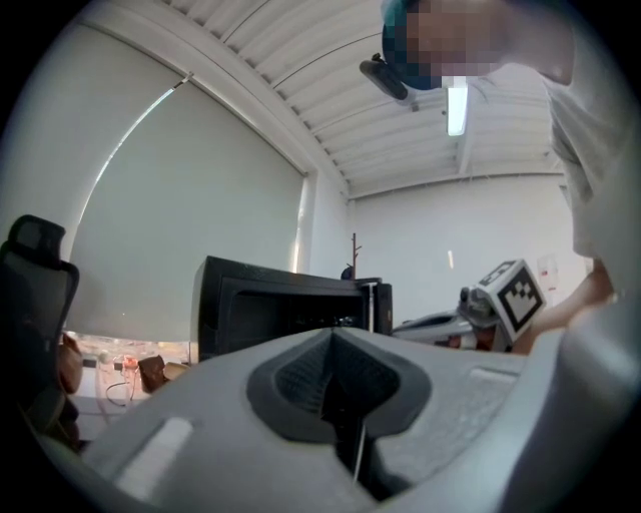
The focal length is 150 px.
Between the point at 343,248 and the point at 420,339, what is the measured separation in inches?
82.50

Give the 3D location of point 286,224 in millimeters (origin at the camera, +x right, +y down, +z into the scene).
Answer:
(-402, -327, 1553)

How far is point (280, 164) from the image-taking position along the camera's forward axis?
4.953 ft

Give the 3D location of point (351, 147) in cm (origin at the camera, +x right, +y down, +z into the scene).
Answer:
(34.4, -142.4, 172.3)

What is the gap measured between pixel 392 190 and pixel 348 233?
104.9 cm

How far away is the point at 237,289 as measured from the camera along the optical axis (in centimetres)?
16.5

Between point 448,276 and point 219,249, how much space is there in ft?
8.169

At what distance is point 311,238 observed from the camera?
1573 mm

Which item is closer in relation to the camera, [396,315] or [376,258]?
[396,315]

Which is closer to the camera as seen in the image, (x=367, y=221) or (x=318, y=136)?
(x=318, y=136)

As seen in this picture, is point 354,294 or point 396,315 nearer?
point 354,294

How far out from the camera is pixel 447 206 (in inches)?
71.14

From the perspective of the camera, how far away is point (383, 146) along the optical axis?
1657mm

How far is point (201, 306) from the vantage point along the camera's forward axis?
0.426 feet

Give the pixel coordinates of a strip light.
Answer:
[456, 105]

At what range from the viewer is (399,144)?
1.585m

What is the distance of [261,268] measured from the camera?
19.4 centimetres

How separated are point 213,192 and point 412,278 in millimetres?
2352

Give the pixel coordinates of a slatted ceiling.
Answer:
(300, 60)
